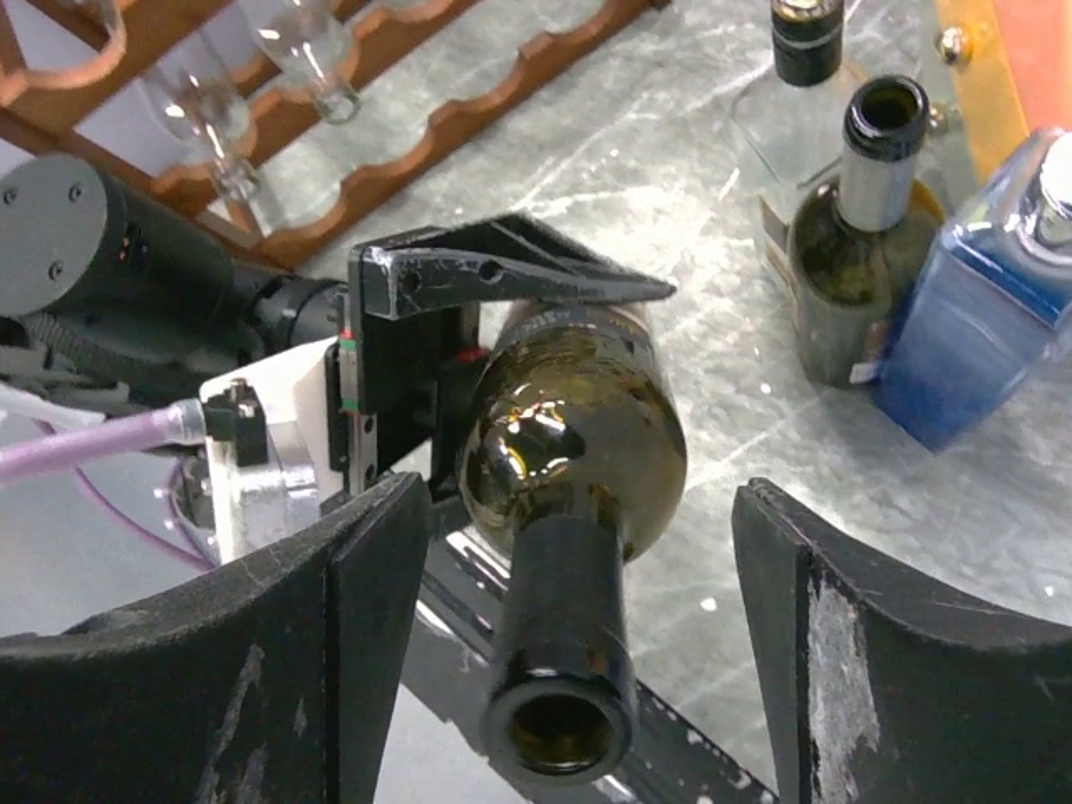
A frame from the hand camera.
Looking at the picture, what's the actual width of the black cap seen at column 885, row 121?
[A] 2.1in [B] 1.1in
B
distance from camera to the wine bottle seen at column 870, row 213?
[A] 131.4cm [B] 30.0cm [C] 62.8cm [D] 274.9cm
B
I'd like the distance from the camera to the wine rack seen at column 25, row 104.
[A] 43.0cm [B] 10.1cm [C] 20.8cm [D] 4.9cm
A
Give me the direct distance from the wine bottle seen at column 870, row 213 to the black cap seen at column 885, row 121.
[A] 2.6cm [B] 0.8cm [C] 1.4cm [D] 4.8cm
D
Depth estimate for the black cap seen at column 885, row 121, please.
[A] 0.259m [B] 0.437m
A
